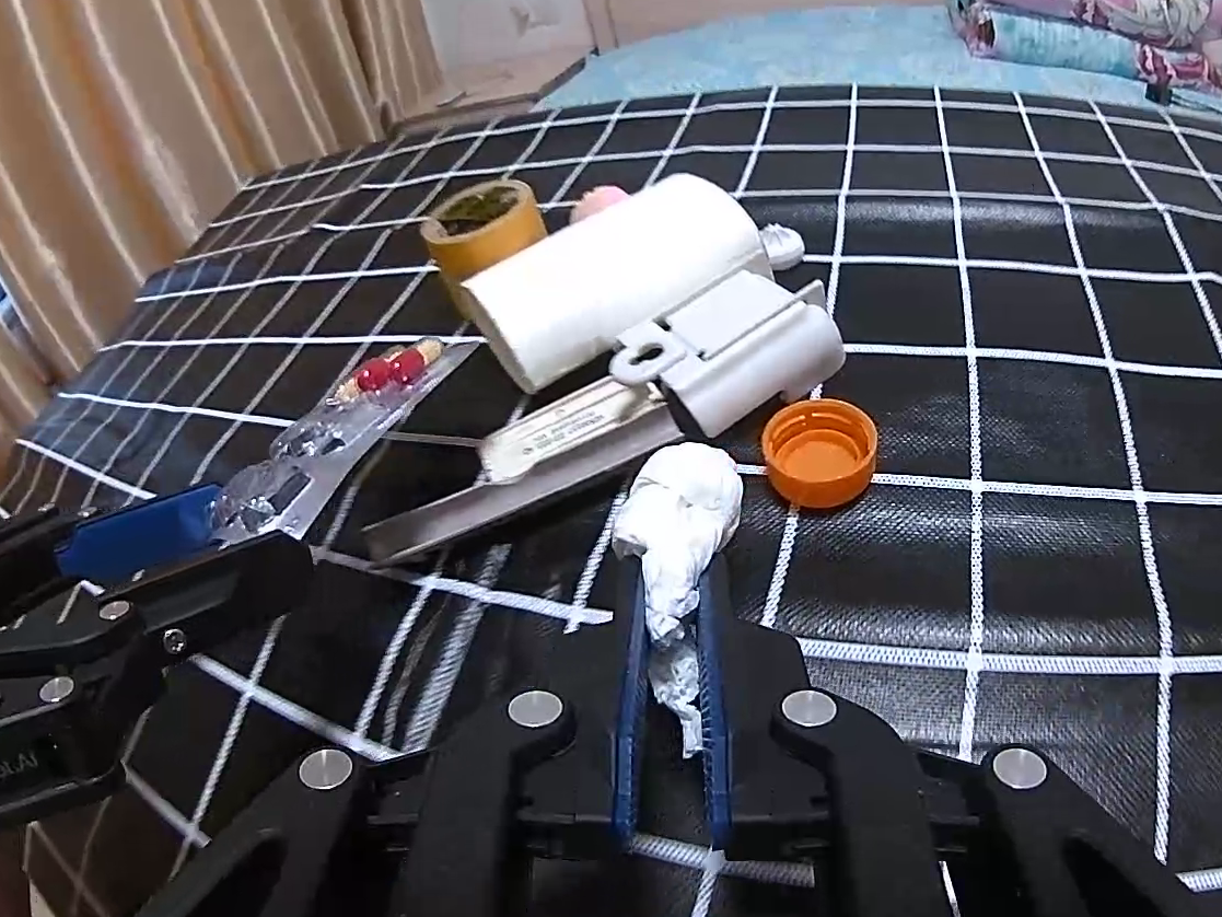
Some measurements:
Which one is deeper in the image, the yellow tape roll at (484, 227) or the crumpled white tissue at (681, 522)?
yellow tape roll
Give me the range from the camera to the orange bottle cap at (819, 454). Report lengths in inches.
7
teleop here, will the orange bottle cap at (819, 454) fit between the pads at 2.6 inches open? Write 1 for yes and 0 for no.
1
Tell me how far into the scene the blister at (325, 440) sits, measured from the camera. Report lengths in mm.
166
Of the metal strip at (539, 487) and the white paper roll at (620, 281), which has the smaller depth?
metal strip
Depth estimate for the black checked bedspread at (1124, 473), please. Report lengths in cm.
16
